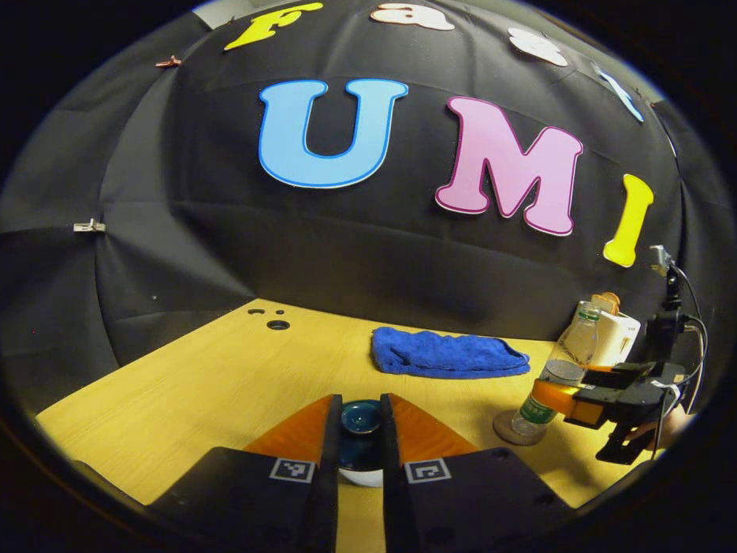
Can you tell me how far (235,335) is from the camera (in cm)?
47.2

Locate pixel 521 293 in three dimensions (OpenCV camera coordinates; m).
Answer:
(0.392, 0.048, 0.554)

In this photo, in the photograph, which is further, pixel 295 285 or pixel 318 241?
pixel 295 285

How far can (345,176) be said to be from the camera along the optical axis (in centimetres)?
48.0

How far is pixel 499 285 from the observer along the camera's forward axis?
21.79 inches

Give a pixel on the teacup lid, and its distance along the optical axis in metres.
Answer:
[360, 419], 0.112 metres

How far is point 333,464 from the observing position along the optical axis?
0.066 m

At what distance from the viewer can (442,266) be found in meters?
0.552

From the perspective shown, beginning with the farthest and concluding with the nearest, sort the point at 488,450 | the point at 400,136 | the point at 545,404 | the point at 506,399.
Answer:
1. the point at 400,136
2. the point at 506,399
3. the point at 545,404
4. the point at 488,450

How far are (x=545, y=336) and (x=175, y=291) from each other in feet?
3.707

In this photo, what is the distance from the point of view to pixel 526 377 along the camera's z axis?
0.424m

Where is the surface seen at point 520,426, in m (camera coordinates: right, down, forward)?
(0.219, 0.236, 0.241)

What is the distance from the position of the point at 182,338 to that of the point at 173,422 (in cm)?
26.1

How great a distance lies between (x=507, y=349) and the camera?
50.3 cm

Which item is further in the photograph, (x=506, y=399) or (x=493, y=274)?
(x=493, y=274)

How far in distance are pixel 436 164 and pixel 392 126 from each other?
130 millimetres

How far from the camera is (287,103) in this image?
412 mm

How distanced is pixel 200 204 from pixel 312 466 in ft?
2.337
